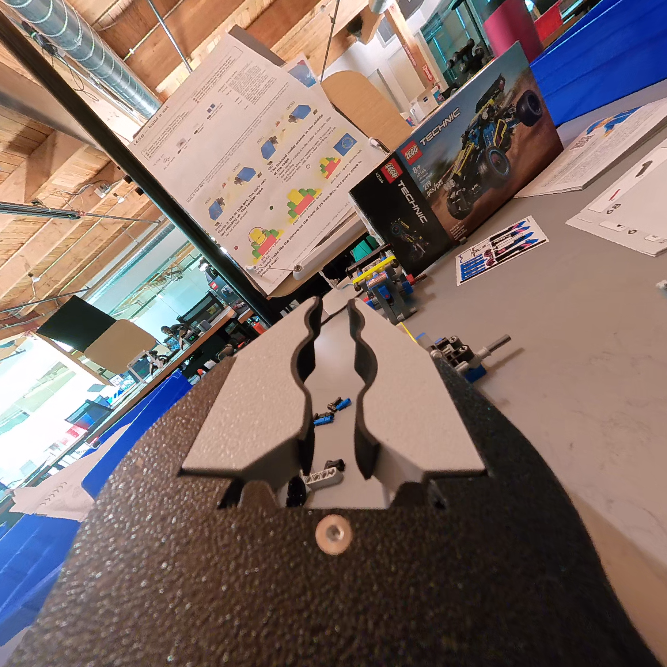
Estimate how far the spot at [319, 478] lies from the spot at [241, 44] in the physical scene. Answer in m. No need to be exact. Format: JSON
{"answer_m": 0.72}
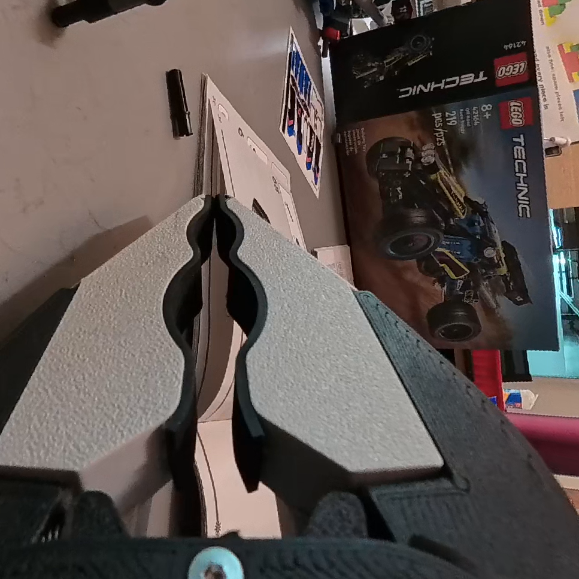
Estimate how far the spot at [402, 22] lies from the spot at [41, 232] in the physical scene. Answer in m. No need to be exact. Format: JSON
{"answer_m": 0.35}
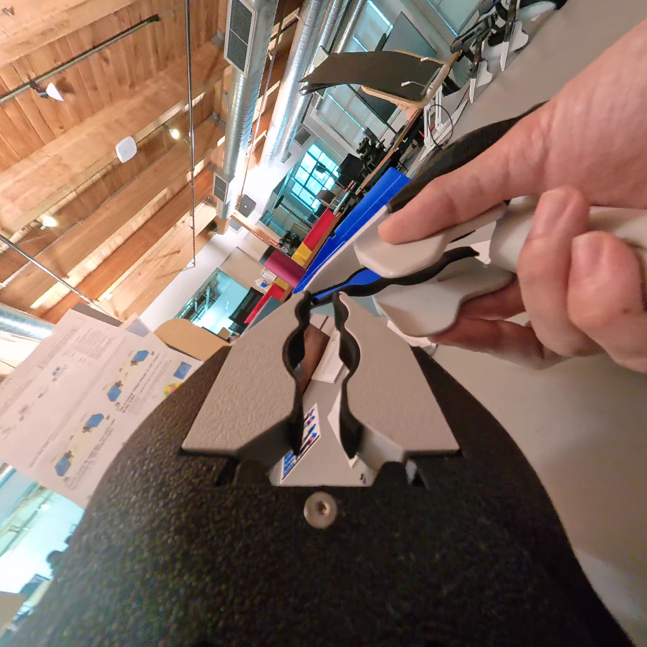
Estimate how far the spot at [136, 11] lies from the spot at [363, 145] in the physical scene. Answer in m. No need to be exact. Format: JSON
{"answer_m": 2.55}
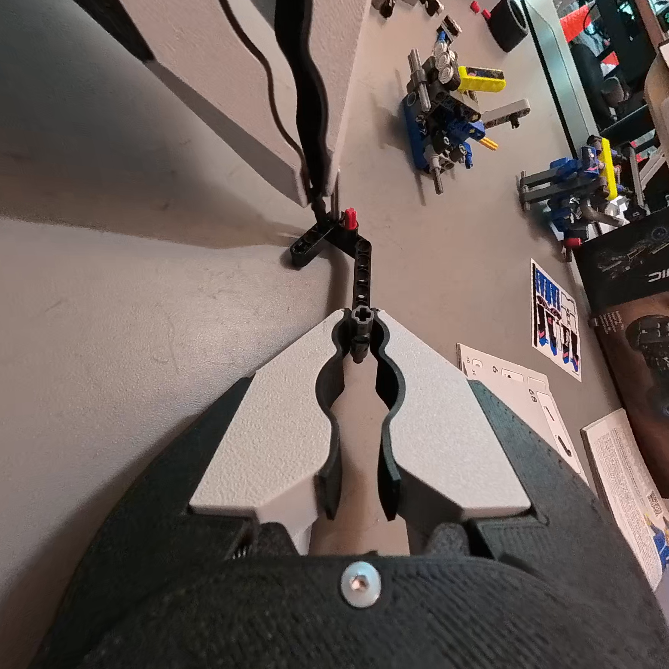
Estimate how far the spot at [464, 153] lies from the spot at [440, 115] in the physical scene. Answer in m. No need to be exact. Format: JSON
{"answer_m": 0.03}
